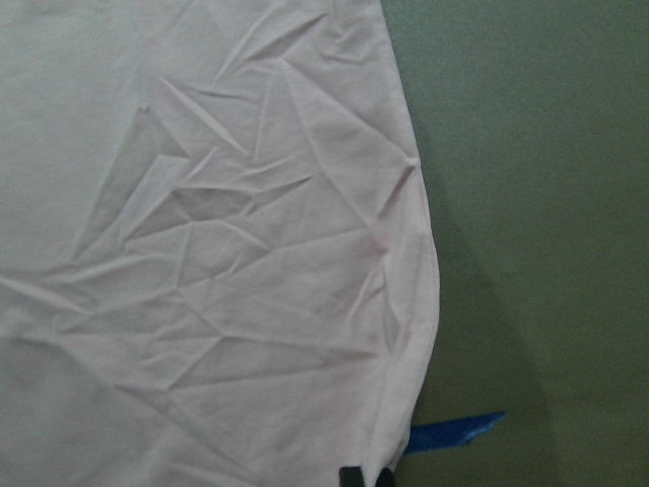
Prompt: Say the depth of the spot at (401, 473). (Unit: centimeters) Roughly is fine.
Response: around 18 cm

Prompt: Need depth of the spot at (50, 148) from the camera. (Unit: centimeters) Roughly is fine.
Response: around 21 cm

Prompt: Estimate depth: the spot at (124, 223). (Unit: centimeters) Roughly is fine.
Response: around 20 cm

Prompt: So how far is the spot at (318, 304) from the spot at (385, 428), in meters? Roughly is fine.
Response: around 0.05 m

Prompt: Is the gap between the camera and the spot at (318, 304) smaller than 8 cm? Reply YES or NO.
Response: NO

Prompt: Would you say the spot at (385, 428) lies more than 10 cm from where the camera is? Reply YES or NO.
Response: YES

